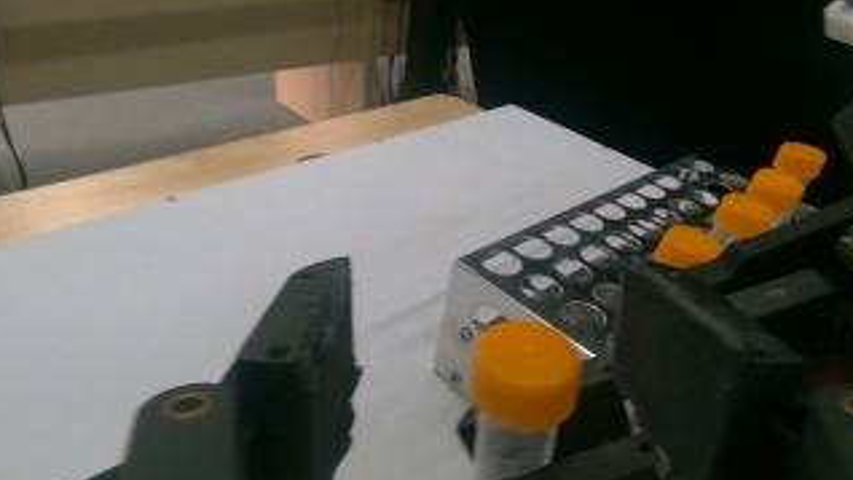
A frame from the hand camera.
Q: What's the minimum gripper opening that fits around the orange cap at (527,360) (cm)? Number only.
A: 2.0
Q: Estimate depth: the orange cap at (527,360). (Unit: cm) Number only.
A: 11.1
